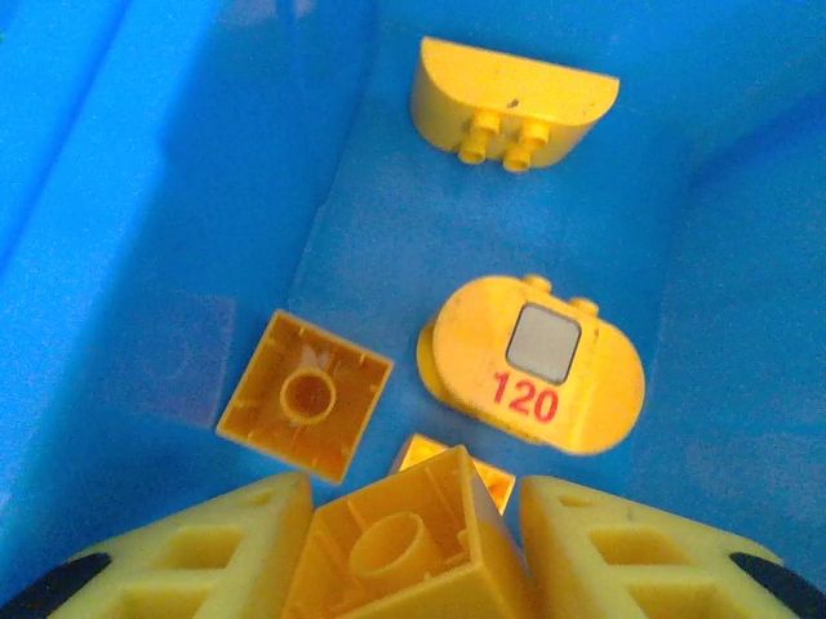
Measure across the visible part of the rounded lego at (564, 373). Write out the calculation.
Actual size ~ 6.3 cm
Edges: (438, 314), (640, 409)
Apparent size = sqrt((640 - 438)**2 + (409 - 314)**2) = 223 px
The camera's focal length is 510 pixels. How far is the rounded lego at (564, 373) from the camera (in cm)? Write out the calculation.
Distance from the camera = focal length * actual size / apparent size = 510 * 6.3 / 223 = 14.4 cm
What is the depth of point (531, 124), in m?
0.16
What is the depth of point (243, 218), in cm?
9.6
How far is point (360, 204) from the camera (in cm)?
17.3
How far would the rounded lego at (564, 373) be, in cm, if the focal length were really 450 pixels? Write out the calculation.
Distance from the camera = focal length * actual size / apparent size = 450 * 6.3 / 223 = 12.7 cm
